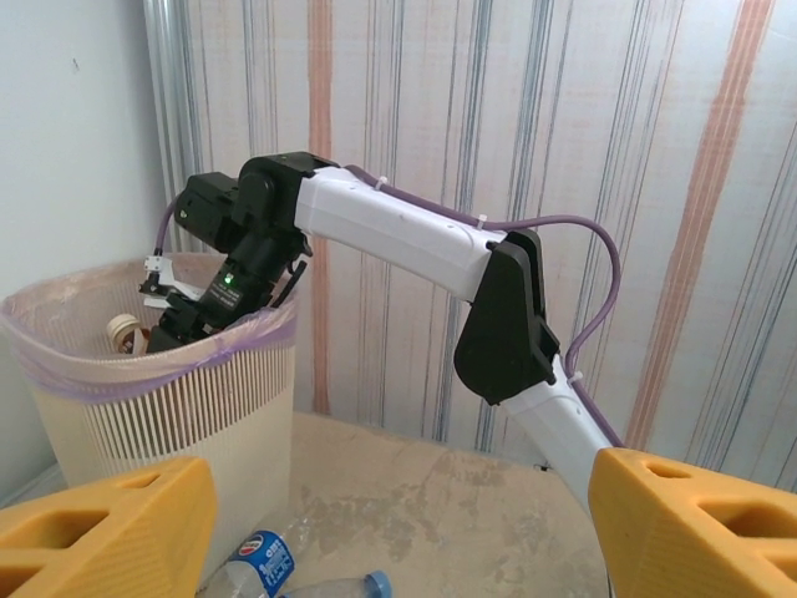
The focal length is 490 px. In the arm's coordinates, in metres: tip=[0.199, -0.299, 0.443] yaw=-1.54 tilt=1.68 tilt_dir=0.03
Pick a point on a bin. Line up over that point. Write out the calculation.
Bin: at (212, 399)
Going straight down, the gripper lands: below the image
Offset right in the image ≈ -0.162 m
Offset up in the image ≈ 0.306 m
Image right, in the arm's axes = (cos(yaw), sin(yaw)) = (cos(-1.54), sin(-1.54)) = (0.031, -1.000)
Image up, in the arm's axes = (-sin(yaw), cos(yaw)) = (1.000, 0.031)
Move = offset right × image right + offset up × image up = -0.162 × (0.031, -1.000) + 0.306 × (1.000, 0.031) = (0.301, 0.171) m
Goal = tip + move = (0.199, -0.299) + (0.301, 0.171) = (0.500, -0.128) m
Distance to move = √(0.301² + 0.171²) = 0.346 m
Already lined up (within 0.02 m)? 0.346 ≥ 0.02, so no
